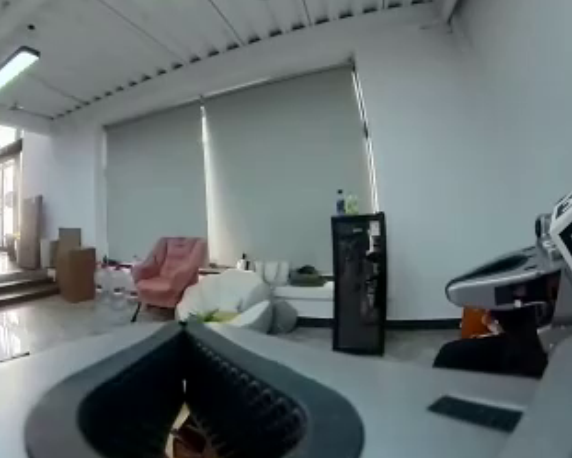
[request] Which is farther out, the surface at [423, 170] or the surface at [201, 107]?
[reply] The more distant is the surface at [201, 107].
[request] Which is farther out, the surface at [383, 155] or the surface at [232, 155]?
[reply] The more distant is the surface at [232, 155].
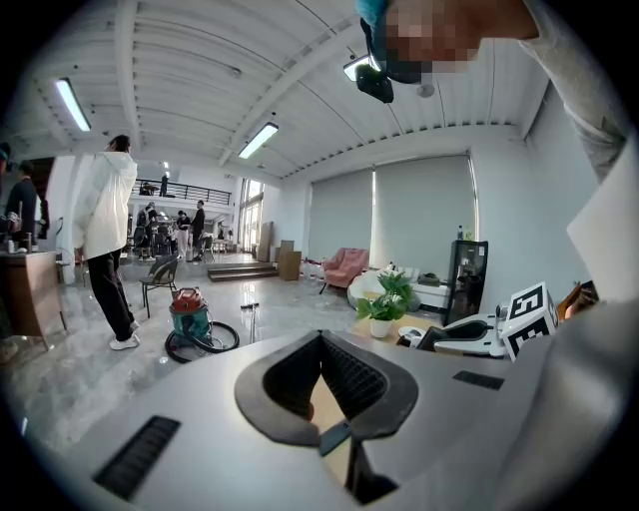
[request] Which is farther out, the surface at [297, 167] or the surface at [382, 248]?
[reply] The more distant is the surface at [297, 167].
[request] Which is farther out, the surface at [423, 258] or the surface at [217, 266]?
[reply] The more distant is the surface at [217, 266].
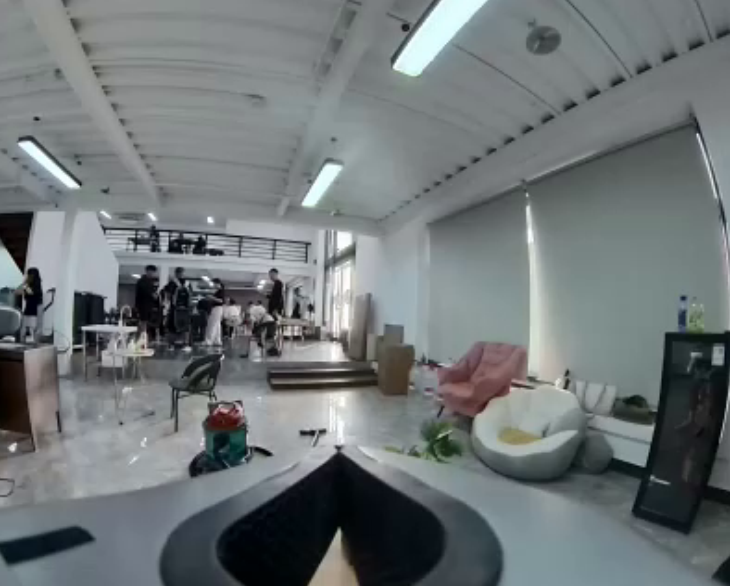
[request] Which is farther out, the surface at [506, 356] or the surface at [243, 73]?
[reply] The more distant is the surface at [506, 356].
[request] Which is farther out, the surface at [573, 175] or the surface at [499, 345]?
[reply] The more distant is the surface at [499, 345].
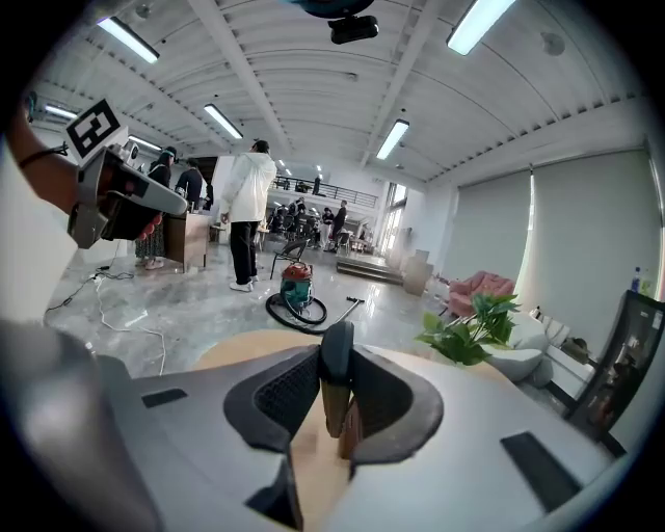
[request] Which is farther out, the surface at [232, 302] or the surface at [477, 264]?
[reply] The more distant is the surface at [477, 264].
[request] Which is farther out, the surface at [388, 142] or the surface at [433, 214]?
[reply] The more distant is the surface at [433, 214].
